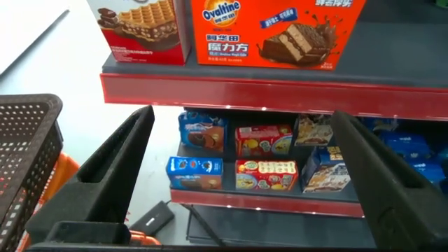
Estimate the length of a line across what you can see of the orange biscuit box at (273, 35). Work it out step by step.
Actual size ≈ 16.6 cm
Opposite edges: (194, 35), (349, 35)
Apparent size = 349 − 194 = 155 px
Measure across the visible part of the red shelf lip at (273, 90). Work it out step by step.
Actual size ≈ 3.7 cm
Opposite edges: (273, 110), (274, 80)
Apparent size = √((274 − 273)² + (110 − 80)²) = 30 px
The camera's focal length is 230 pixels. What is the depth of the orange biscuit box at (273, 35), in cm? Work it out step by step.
Distance = focal length × actual size / apparent size = 230 × 16.6 / 155 = 24.6 cm
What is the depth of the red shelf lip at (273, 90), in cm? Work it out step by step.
Distance = focal length × actual size / apparent size = 230 × 3.7 / 30 = 28.4 cm
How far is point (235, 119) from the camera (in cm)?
64.2
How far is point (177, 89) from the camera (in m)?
0.280
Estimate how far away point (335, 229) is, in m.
0.947
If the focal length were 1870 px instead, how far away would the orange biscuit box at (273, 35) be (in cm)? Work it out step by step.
Distance = focal length × actual size / apparent size = 1870 × 16.6 / 155 = 200.3 cm
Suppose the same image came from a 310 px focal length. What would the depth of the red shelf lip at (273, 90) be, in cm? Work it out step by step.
Distance = focal length × actual size / apparent size = 310 × 3.7 / 30 = 38.2 cm
